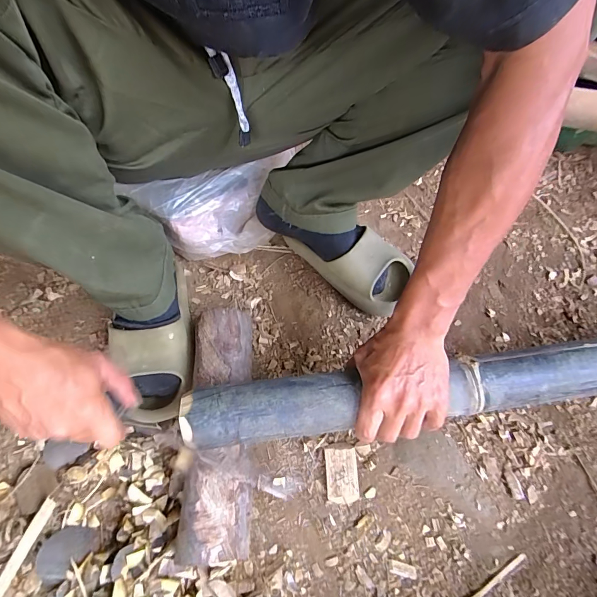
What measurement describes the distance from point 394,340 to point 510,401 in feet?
0.493

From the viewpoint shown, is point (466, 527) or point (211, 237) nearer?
point (466, 527)

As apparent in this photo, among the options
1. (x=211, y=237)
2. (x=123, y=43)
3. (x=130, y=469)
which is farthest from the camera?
(x=211, y=237)

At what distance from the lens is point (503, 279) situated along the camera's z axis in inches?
20.92

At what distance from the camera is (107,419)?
1.030 feet

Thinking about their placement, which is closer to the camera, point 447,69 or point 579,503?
point 447,69

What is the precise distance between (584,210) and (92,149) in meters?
0.715

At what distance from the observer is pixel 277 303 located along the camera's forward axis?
52.9 centimetres

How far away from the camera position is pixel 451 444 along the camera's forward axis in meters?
0.408

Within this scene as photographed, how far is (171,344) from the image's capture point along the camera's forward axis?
17.76 inches

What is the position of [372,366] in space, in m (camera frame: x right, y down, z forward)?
(0.074, 0.069, 0.352)

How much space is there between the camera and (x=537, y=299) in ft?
1.687

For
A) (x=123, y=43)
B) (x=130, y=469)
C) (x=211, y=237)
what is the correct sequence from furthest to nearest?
(x=211, y=237)
(x=130, y=469)
(x=123, y=43)

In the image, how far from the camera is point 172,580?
35.4 centimetres

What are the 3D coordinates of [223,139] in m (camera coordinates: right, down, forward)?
(-0.086, -0.182, 0.403)

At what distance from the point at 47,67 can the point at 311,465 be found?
42.9 centimetres

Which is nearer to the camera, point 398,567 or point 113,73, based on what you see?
point 113,73

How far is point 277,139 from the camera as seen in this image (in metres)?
0.434

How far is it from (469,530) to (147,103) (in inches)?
20.21

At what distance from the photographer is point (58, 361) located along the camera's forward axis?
0.299 m

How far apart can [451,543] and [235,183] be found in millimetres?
511

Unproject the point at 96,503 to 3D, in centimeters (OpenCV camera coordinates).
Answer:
(-23.1, 23.5, 40.2)

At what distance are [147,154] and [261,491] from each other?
1.275 feet
